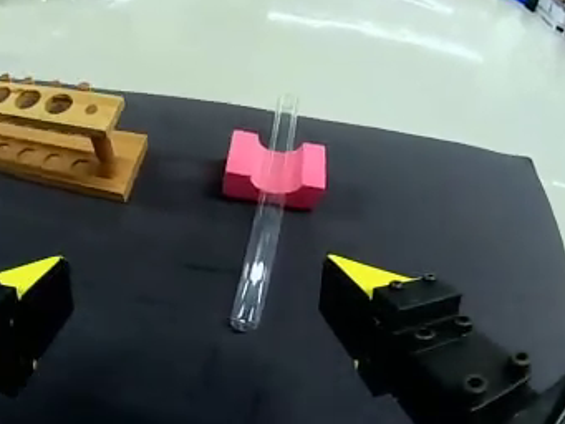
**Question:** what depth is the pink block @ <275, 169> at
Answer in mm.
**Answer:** ~289 millimeters

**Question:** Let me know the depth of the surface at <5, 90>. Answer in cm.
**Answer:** ~19.6 centimeters

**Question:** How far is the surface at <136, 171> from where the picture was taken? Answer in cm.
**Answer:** ~27.8 centimeters

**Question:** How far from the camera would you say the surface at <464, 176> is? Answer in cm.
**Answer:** ~36.8 centimeters

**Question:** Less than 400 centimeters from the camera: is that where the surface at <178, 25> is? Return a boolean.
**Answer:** true

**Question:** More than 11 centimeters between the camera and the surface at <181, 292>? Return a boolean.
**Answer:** true

